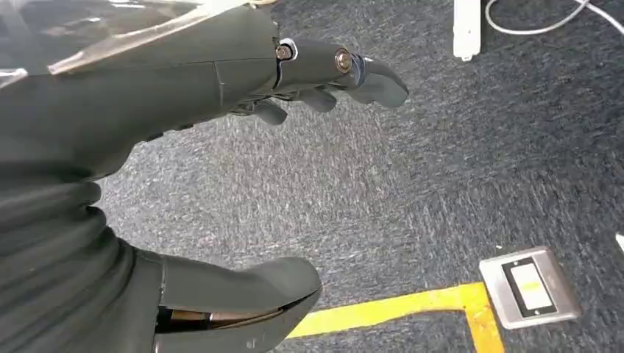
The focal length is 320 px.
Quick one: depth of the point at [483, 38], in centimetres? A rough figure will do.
From the viewpoint of this photo, the point at [483, 38] is 70 centimetres away.
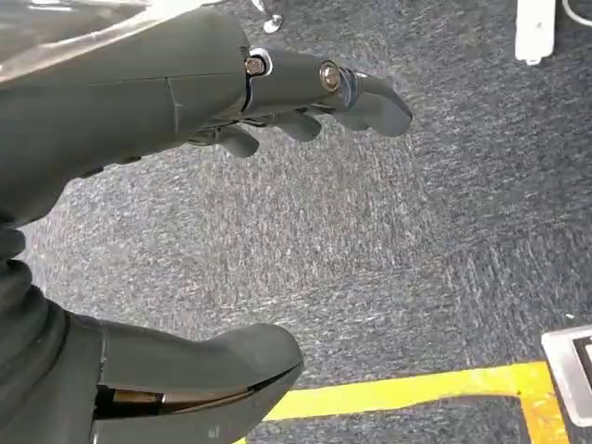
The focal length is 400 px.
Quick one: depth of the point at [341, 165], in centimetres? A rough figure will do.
From the viewpoint of this photo, the point at [341, 165] is 75 centimetres away.
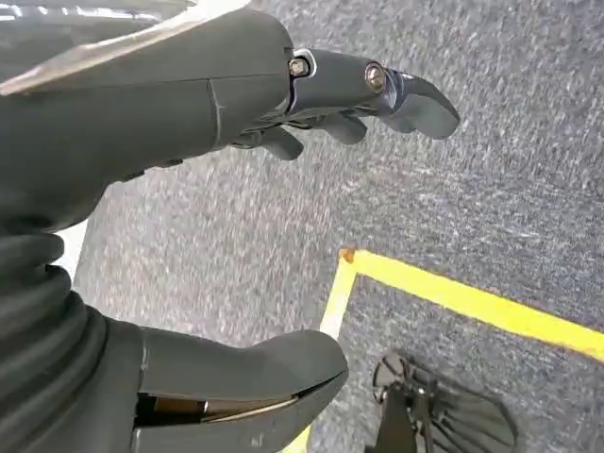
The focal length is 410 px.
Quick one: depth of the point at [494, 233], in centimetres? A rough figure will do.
From the viewpoint of this photo, the point at [494, 233] is 57 centimetres away.
